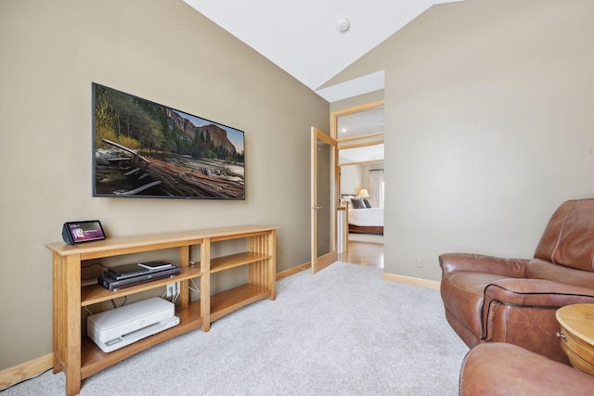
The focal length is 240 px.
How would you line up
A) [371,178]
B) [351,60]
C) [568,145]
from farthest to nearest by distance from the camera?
[371,178], [351,60], [568,145]

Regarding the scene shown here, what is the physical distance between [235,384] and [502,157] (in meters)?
3.07

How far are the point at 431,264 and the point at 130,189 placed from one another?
10.2ft

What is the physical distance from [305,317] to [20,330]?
181 cm

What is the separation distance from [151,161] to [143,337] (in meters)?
1.20

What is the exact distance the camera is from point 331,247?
4031 millimetres

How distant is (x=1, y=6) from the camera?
4.22 ft

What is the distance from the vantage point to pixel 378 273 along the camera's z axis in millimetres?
3316

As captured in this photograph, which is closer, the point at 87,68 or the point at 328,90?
the point at 87,68

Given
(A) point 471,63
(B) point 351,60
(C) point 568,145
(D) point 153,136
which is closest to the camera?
(D) point 153,136

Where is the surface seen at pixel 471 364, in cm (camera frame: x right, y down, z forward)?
(56, 54, 77)

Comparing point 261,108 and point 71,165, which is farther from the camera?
point 261,108

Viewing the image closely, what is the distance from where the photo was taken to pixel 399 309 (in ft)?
7.30

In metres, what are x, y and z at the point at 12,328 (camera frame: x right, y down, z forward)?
(-1.58, 0.73, 1.31)

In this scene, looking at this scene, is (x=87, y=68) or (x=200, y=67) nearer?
(x=87, y=68)

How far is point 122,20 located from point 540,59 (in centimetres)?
369

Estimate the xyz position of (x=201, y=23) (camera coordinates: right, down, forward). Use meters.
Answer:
(-0.90, -1.65, 2.24)

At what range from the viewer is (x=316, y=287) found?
9.04ft

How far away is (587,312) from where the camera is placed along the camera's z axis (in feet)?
3.07

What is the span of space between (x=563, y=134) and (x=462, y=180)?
0.87 m

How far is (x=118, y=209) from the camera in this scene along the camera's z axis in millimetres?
1711

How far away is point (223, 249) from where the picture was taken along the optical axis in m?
2.40

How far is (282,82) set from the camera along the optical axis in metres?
3.18
